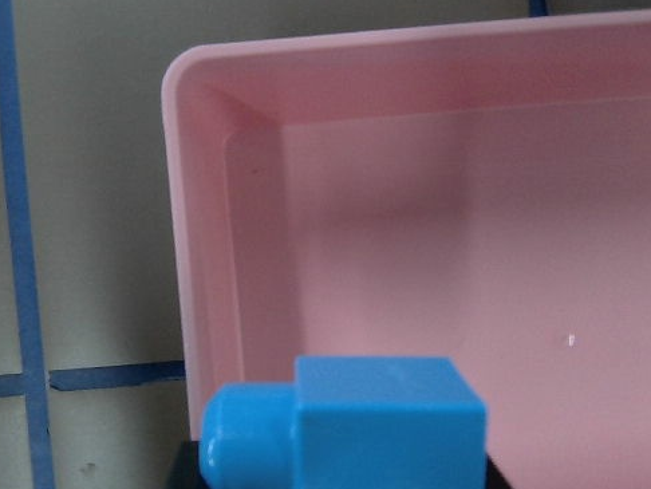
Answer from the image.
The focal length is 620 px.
What's the length of the vector from the surface at (358,480) to the surface at (135,326)? roughly 19.1 cm
Quick check: how far is the surface at (176,70) from the surface at (478,247)? roughly 17.1 cm
Which one's further back, the surface at (547,415) or the surface at (176,70)? the surface at (547,415)
What is the depth value of the surface at (358,480)? roughly 12.3 cm
How long would a straight line from the surface at (547,415) to the surface at (48,249) be? roughly 24.9 cm
I'd like the distance from the camera to the surface at (137,300). roughly 28.8 cm
Let me know the depth of the surface at (478,247). roughly 29.7 cm
